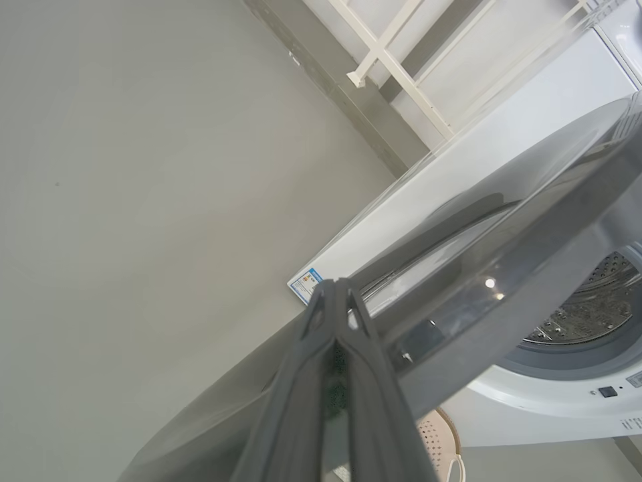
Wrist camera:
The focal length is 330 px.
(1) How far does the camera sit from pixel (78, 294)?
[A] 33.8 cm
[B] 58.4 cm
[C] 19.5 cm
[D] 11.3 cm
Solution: B
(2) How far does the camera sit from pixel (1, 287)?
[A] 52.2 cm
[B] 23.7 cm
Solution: A
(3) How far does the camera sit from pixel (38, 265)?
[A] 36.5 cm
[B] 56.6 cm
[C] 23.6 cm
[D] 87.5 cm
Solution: B
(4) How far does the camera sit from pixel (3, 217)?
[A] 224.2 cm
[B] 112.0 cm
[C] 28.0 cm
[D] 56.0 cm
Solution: D
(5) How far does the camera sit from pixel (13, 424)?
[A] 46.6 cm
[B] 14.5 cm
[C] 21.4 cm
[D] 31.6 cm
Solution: A
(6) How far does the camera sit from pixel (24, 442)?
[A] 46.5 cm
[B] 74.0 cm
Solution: A
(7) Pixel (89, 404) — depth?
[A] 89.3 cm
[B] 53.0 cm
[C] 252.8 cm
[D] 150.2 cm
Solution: B
